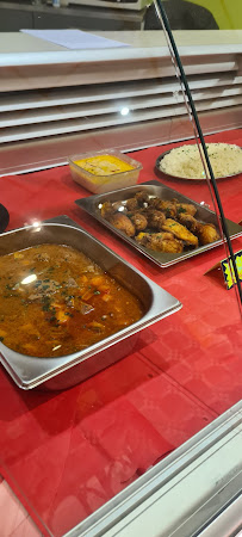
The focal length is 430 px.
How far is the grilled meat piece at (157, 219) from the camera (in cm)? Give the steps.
Opposite edges: (154, 209), (154, 231)
True span ≈ 6.9 cm
Span in pixels = 231 - 209 = 22 px
Depth = focal length × true span / span in pixels = 430 × 6.9 / 22 = 134.9 cm
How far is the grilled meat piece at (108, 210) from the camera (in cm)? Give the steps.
Opposite edges: (107, 202), (107, 218)
True span ≈ 5.3 cm
Span in pixels = 218 - 202 = 16 px
Depth = focal length × true span / span in pixels = 430 × 5.3 / 16 = 142.4 cm
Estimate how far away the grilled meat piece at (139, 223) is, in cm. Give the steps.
Opposite edges: (135, 212), (144, 230)
True span ≈ 6.4 cm
Span in pixels = √((144 - 135)² + (230 - 212)²) = 20 px
Depth = focal length × true span / span in pixels = 430 × 6.4 / 20 = 137.6 cm
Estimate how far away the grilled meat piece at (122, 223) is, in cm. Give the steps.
Opposite edges: (110, 218), (135, 234)
True span ≈ 9.1 cm
Span in pixels = √((135 - 110)² + (234 - 218)²) = 30 px
Depth = focal length × true span / span in pixels = 430 × 9.1 / 30 = 130.4 cm
